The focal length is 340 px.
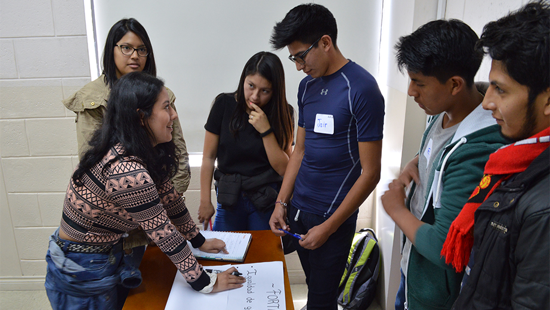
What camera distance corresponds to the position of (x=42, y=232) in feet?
8.09

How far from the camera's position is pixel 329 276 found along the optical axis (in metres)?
1.43

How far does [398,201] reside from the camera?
3.32 feet

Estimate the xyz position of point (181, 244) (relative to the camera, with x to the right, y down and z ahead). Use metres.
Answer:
(-0.29, 0.28, 1.06)

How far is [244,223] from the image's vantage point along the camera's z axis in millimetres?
1753

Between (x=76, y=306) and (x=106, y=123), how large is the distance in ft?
1.98

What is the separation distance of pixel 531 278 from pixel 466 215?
7.3 inches

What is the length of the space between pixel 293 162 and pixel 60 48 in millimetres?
1757

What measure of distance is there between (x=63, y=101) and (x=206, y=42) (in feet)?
3.51

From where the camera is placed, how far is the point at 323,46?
1.35 metres

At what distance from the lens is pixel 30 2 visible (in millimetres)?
2156

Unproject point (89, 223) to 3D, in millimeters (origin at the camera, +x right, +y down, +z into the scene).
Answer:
(-602, 223, 1110)

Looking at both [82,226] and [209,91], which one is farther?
[209,91]

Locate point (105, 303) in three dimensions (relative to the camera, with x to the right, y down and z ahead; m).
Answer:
(-0.55, 0.48, 1.12)

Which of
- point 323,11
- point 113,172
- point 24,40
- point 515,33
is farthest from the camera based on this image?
point 24,40

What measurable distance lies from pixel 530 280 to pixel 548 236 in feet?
0.28

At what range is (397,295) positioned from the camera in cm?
125

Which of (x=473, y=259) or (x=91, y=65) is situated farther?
(x=91, y=65)

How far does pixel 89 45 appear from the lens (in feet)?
7.39

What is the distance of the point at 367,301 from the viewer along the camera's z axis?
2328 mm

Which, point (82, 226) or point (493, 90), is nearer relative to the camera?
point (493, 90)

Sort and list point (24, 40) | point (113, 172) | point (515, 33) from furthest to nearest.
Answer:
point (24, 40) → point (113, 172) → point (515, 33)

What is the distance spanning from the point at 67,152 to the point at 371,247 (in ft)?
7.17
